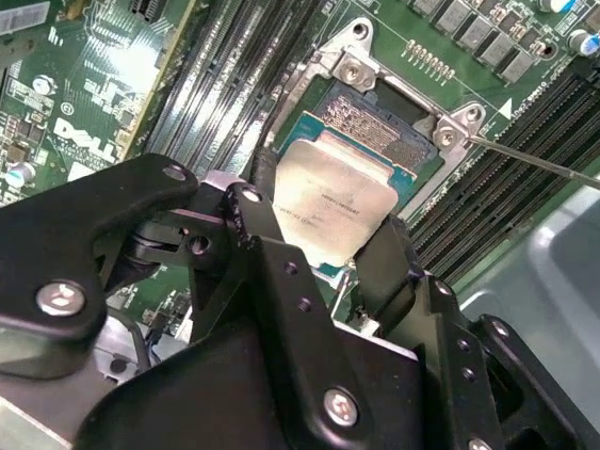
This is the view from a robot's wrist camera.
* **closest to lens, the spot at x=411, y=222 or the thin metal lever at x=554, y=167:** thin metal lever at x=554, y=167
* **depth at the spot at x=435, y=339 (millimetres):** 94
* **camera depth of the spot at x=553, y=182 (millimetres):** 180
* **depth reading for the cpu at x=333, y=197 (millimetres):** 145
